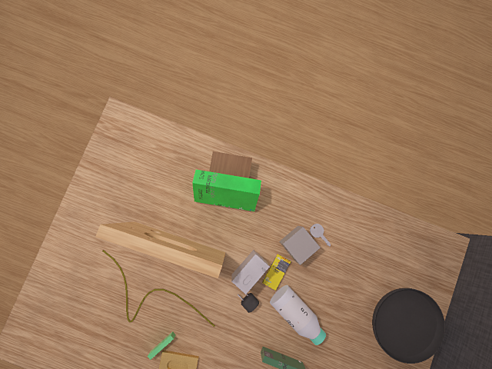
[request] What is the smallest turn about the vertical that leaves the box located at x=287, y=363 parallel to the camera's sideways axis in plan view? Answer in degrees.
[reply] 21 deg
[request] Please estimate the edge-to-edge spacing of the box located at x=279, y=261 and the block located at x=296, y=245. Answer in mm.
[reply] 7 mm
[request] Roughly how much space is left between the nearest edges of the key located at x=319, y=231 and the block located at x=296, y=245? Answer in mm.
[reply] 10 mm
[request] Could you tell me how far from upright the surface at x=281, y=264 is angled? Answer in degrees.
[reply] 90 deg
